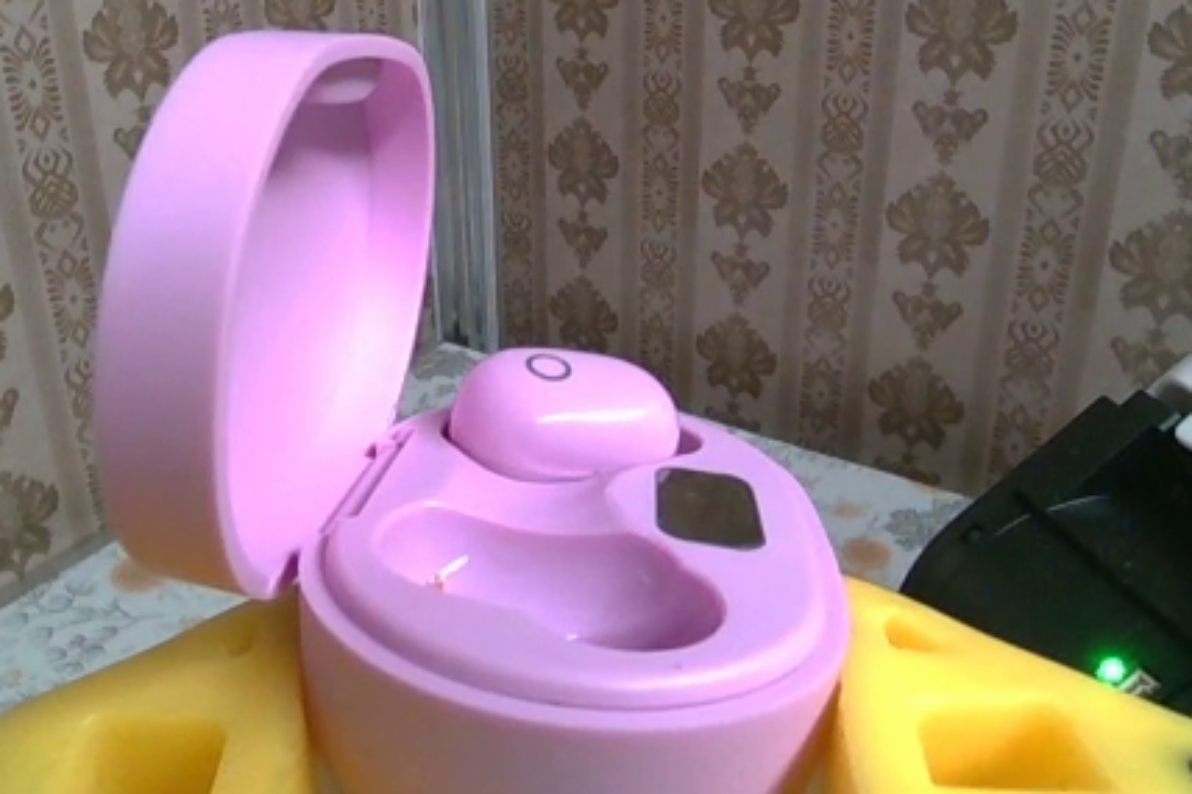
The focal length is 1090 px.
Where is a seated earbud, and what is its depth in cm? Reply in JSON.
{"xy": [561, 408], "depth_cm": 9.4}
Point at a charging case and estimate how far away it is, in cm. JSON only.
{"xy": [566, 681], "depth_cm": 6.1}
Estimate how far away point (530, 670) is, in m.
0.062
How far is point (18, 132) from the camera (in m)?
0.619
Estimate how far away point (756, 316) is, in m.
0.831
